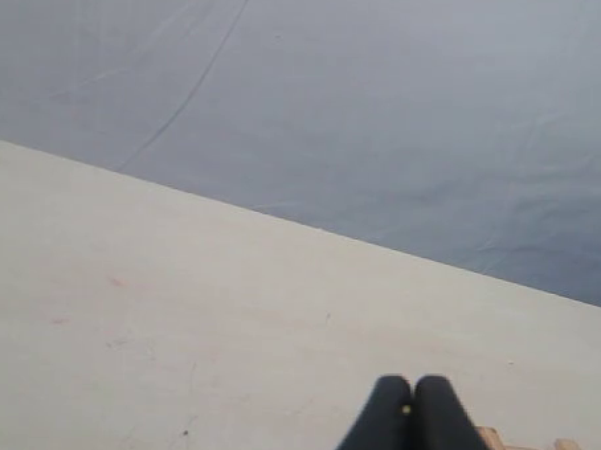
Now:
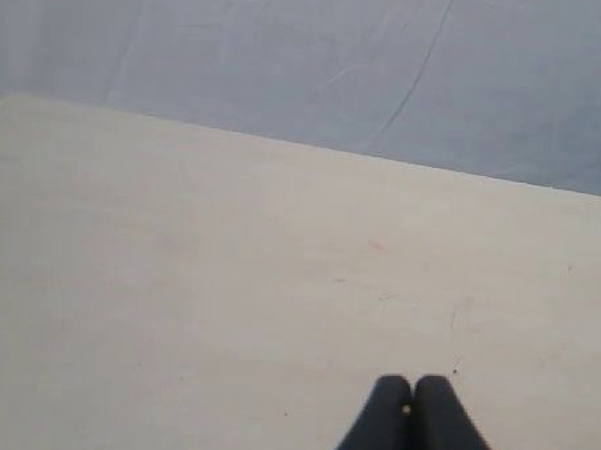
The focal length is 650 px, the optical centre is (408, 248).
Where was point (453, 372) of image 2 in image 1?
[184, 434]
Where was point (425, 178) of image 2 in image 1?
[185, 206]
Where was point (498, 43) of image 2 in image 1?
[278, 76]
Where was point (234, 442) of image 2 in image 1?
out of view
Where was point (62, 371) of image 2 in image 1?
out of view
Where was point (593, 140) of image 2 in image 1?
[365, 186]
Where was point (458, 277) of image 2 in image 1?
[207, 322]
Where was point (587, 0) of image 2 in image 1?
[367, 52]
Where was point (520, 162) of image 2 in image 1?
[293, 198]
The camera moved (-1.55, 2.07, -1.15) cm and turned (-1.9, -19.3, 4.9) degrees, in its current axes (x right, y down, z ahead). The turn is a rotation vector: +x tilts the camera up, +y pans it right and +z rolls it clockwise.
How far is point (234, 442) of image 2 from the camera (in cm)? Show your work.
Same point in image 1: out of view, so can't triangulate
Estimated depth ~ 33.9 cm
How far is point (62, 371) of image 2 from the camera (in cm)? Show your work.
Same point in image 1: out of view, so can't triangulate
Estimated depth ~ 36.1 cm
